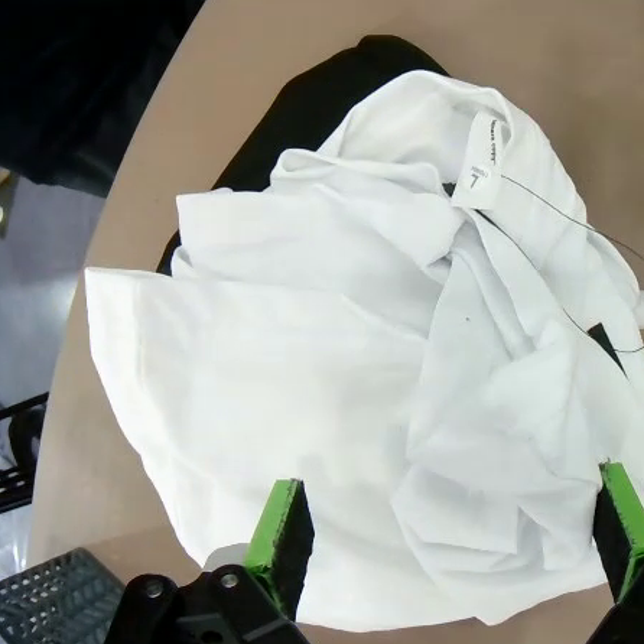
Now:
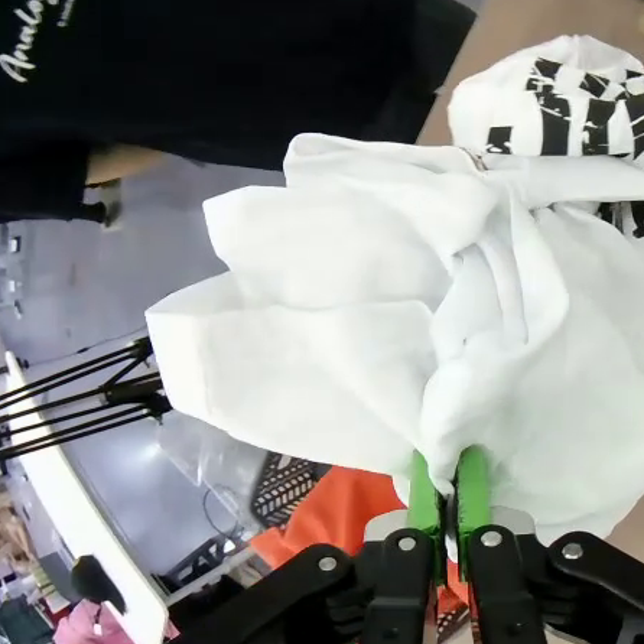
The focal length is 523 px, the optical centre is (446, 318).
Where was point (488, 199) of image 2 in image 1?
moved
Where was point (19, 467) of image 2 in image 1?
out of view
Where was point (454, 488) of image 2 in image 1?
moved
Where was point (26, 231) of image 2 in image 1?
out of view
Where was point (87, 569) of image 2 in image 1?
out of view
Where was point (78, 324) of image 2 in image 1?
out of view
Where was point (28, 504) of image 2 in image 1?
out of view
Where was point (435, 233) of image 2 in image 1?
moved
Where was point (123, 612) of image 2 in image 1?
out of view
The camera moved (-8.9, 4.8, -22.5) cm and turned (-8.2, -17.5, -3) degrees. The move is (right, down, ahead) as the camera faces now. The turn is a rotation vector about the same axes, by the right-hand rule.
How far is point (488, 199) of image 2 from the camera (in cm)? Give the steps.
Match in image 1: it moved, so can't triangulate
Depth by eye ≈ 14.7 cm
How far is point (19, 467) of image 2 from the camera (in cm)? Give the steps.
Match in image 1: out of view, so can't triangulate
Depth by eye ≈ 457.4 cm
